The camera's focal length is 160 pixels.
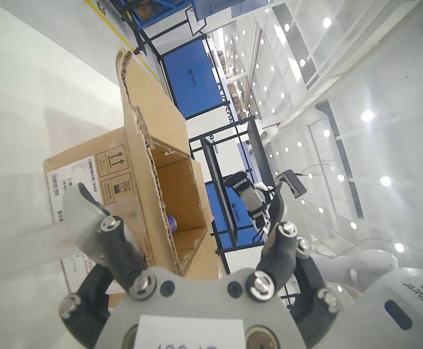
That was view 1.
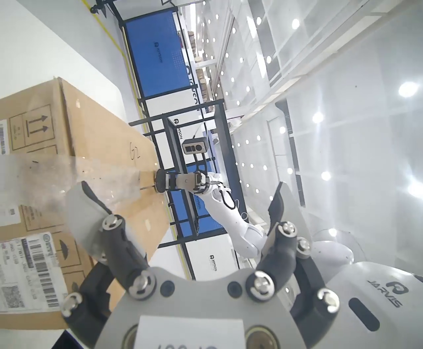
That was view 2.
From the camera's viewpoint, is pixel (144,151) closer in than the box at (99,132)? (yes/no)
No.

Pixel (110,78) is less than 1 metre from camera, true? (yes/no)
No.

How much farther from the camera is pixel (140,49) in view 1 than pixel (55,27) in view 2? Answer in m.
1.17

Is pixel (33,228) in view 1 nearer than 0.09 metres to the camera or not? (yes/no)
No.

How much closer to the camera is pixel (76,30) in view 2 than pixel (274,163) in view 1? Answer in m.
5.34

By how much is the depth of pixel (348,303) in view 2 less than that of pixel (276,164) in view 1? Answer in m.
6.38

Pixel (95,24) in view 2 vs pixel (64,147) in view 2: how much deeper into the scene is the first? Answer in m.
1.71

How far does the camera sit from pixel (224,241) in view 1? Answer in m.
3.10

